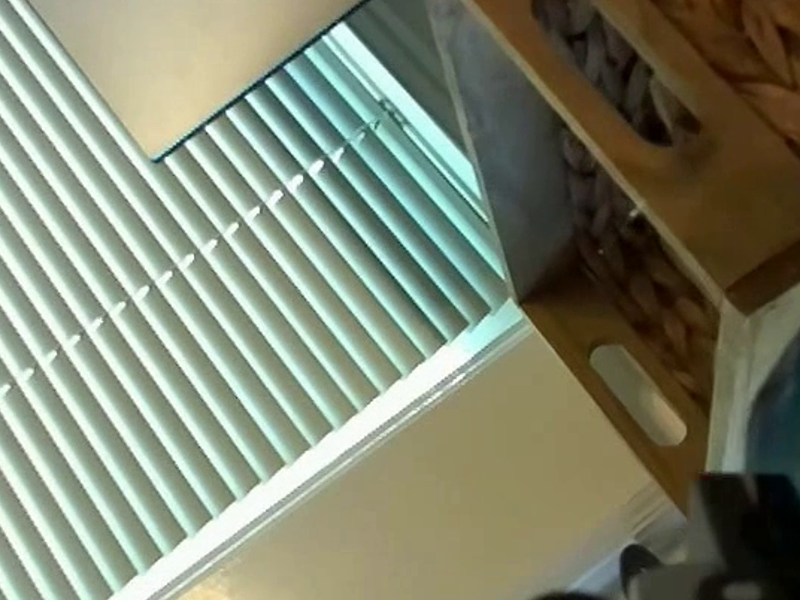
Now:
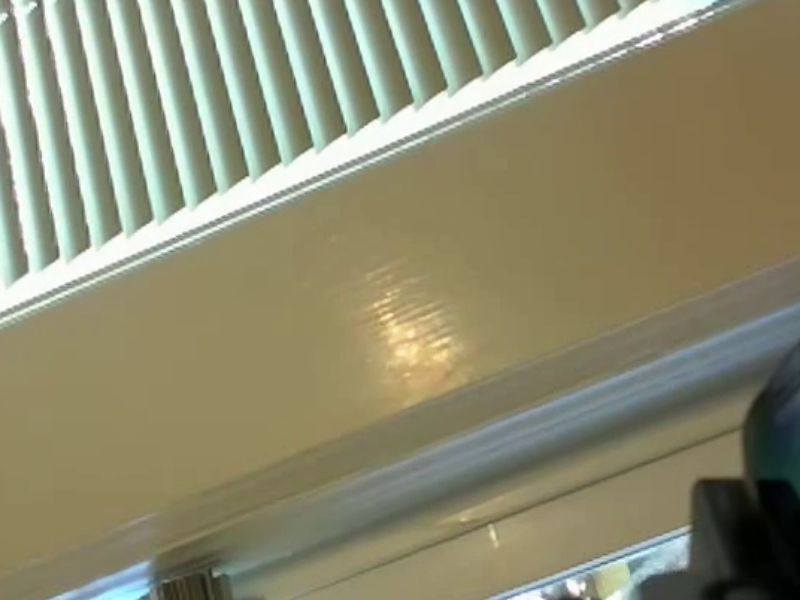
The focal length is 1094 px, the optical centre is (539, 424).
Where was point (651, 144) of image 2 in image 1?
[459, 477]
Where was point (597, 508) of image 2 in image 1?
out of view
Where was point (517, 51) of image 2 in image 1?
[330, 423]
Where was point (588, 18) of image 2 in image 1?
[378, 386]
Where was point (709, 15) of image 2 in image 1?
[471, 371]
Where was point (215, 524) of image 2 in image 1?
out of view
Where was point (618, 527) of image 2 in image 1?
out of view
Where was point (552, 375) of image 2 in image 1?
out of view
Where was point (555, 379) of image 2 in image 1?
out of view
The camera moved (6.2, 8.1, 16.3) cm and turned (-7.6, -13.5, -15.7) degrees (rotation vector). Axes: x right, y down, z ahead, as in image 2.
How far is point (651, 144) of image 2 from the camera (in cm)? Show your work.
In image 1: (459, 477)
Lens distortion: small
Without the rotation = (459, 477) rotated by (7.6, 13.5, 15.7) degrees = (724, 344)
Parallax in y = 344 - 144 = 200 px
Pixels from centre = 344 - 424 = -80 px
Depth = (focal length * move down - pixels from centre * move ahead) / parallax = (1094 * 8.1 - (-80) * 16.3) / 200 = (8861.4 - (-1304)) / 200 = 10165.4 / 200 = 50.8 cm
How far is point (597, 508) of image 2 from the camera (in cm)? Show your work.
In image 1: out of view, so can't triangulate
Depth ~ 52.4 cm
